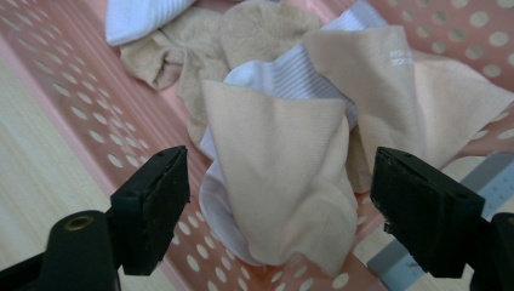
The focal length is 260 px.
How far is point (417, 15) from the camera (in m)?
0.173
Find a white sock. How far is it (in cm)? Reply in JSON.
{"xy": [136, 16], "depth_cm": 18.4}
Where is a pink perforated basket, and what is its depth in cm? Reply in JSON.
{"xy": [120, 120], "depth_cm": 16.6}
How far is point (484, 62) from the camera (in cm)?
15.9
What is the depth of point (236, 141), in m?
0.135
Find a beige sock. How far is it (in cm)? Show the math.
Location: (280, 136)
Endpoints: (225, 182), (344, 169)
Size in the image = sqrt((344 - 225)^2 + (182 - 169)^2) = 120 px
True size: about 6.5 cm
Distance = focal length * true size / size in the image = 260 * 6.5 / 120 = 14.1 cm
